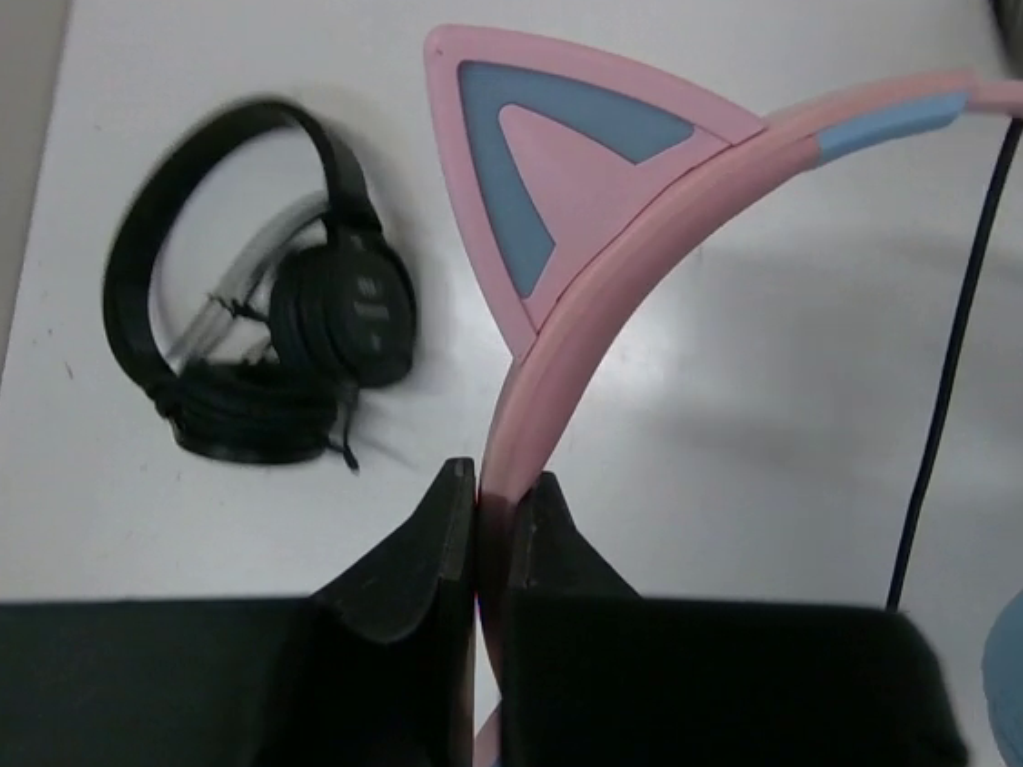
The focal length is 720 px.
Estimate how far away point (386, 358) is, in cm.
31.4
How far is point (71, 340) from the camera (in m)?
0.398
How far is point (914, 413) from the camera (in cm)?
28.5
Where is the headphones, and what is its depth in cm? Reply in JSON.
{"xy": [340, 313], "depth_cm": 29.1}
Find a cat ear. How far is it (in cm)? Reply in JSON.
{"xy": [562, 139], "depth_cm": 12.2}
